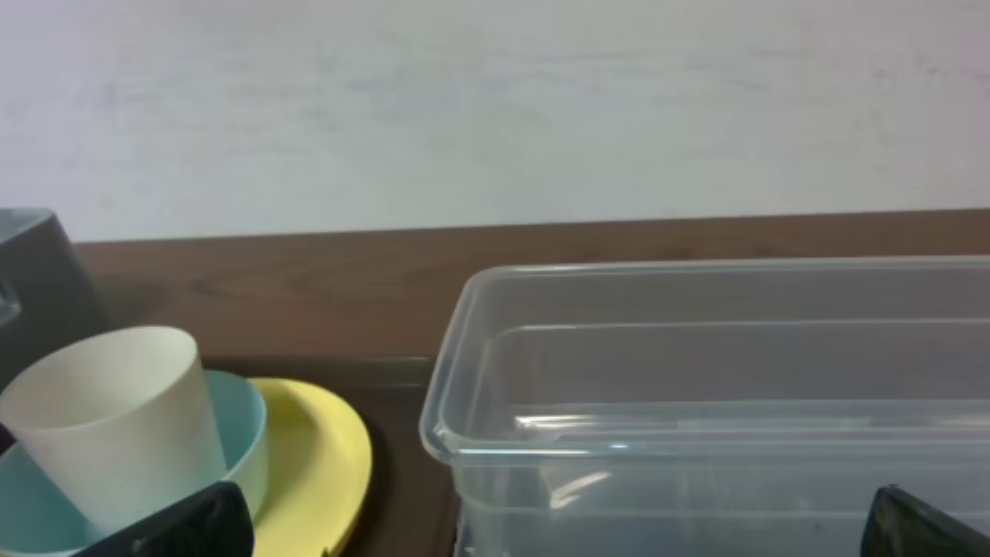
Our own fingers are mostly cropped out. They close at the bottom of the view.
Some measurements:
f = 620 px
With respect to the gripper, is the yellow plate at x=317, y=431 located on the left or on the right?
It's left for the yellow plate.
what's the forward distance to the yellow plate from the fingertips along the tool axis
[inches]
The yellow plate is 8.5 in ahead.
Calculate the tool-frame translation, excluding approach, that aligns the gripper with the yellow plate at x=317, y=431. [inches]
It's 5.2 in left and 5.3 in down in the gripper's frame.
